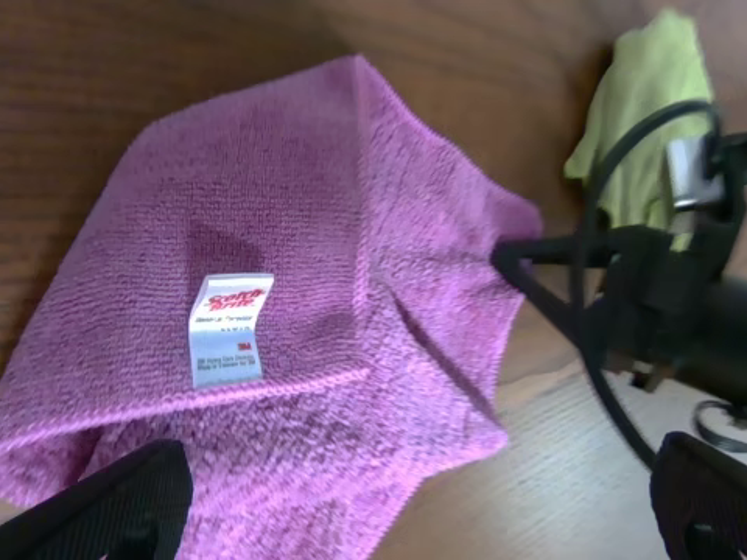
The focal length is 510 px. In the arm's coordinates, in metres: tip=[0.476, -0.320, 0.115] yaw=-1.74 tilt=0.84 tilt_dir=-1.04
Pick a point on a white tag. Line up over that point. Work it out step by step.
White tag: at (232, 294)
Where the gripper would land: (251, 400)
Error right in the image ≈ -0.005 m
Error up in the image ≈ 0.032 m
Image right, in the arm's axes = (cos(yaw), sin(yaw)) = (cos(-1.74), sin(-1.74)) = (-0.168, -0.986)
Image up, in the arm's axes = (-sin(yaw), cos(yaw)) = (0.986, -0.168)
Move = error right * image right + error up * image up = -0.005 * (-0.168, -0.986) + 0.032 * (0.986, -0.168) = (0.032, 0.000) m
New position = tip + move = (0.476, -0.320) + (0.032, 0.000) = (0.508, -0.320) m
Distance to move = sqrt(0.032^2 + 0.000^2) = 0.032 m
Lined up already (within 0.02 m)? 0.032 >= 0.02, so no
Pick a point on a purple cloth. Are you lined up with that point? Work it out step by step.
Purple cloth: at (291, 181)
Where the gripper would land: (251, 400)
Error right in the image ≈ 0.013 m
Error up in the image ≈ 0.068 m
Image right, in the arm's axes = (cos(yaw), sin(yaw)) = (cos(-1.74), sin(-1.74)) = (-0.168, -0.986)
Image up, in the arm's axes = (-sin(yaw), cos(yaw)) = (0.986, -0.168)
Move = error right * image right + error up * image up = 0.013 * (-0.168, -0.986) + 0.068 * (0.986, -0.168) = (0.065, -0.024) m
New position = tip + move = (0.476, -0.320) + (0.065, -0.024) = (0.541, -0.344) m
Distance to move = sqrt(0.065^2 + (-0.024)^2) = 0.069 m
Lined up (within 0.02 m)? 0.069 >= 0.02, so no
